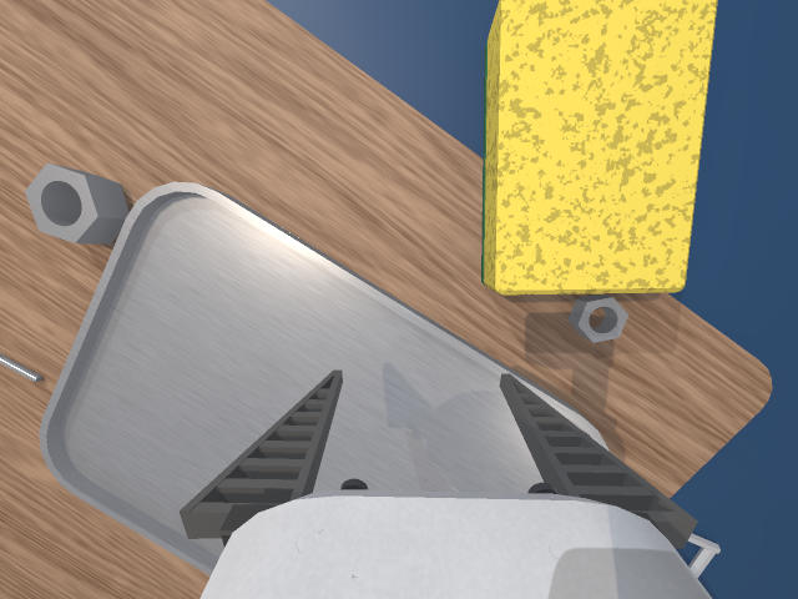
the nut at (65, 205) ahead of fingertips along the approach axis - 5.9 cm
the nut at (609, 322) vertical offset from gripper line, end-effector frame - up: 0.9 cm
gripper advance needed to reach the nut at (609, 322) - 3.1 cm
